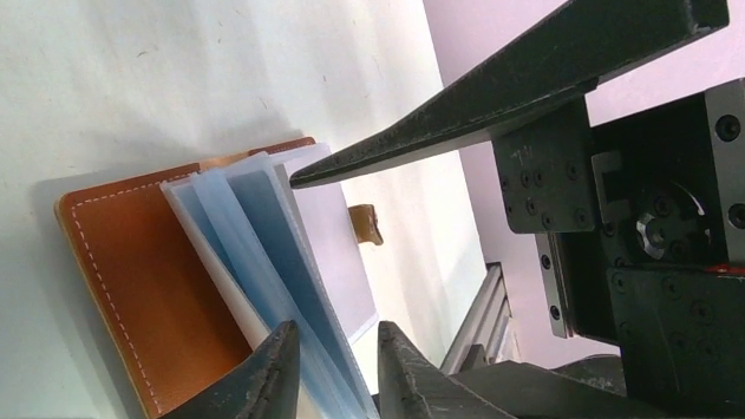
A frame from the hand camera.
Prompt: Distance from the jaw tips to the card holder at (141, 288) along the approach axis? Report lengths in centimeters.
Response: 1 centimeter.

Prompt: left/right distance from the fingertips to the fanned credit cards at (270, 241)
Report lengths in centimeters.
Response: 2 centimeters left.

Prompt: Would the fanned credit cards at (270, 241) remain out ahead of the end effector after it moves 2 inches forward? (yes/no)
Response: No.

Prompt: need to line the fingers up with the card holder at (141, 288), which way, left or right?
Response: Left.

